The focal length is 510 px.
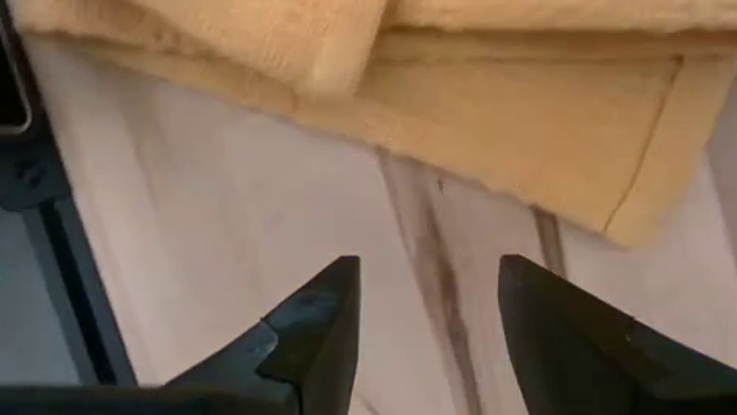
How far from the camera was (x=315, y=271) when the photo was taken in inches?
6.09

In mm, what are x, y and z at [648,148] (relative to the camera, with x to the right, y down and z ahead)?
(75, -16, 133)

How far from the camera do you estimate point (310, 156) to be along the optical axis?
0.15 m

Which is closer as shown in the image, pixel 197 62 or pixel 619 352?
pixel 619 352

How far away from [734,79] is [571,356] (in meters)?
0.10

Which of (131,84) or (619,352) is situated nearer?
(619,352)

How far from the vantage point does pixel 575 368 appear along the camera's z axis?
7.5cm

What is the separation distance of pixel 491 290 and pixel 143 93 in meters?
0.12

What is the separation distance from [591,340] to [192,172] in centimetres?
12.3

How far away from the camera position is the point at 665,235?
0.445ft

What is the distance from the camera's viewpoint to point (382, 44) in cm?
13.9

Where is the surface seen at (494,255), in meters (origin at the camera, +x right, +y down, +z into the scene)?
(0.036, 0.013, 0.144)

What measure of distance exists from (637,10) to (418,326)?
0.324 ft

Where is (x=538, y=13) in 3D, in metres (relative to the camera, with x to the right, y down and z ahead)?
(0.040, -0.046, 0.116)

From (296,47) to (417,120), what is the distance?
3.9cm

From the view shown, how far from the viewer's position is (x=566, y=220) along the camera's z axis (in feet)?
0.46

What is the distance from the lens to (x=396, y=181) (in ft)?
0.48

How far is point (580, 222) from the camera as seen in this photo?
13.8cm

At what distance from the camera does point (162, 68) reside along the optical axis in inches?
5.99

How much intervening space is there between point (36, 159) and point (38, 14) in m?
0.04

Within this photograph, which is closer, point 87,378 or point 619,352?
point 619,352
